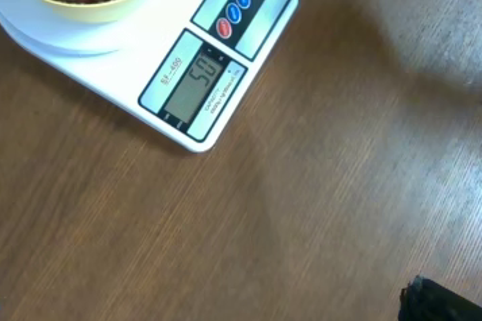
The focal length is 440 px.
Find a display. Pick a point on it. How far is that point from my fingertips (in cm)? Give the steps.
Where the fingertips would meet: at (200, 298), depth ≈ 9.5 cm
Display: at (201, 74), depth ≈ 32.1 cm
Forward = object depth - fingertip depth = 32.1 - 9.5 = 22.6 cm
Right of the fingertips ≈ -0.1 cm
Down from the fingertips ≈ -8.4 cm
Total distance = √(forward² + right² + down²) = √(22.6² + (-0.1)² + (-8.4)²) = 24.1 cm
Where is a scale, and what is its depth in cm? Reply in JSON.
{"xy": [169, 61], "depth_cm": 31.6}
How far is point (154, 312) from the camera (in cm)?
30.3
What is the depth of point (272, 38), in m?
0.334
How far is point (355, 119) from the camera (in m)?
0.342
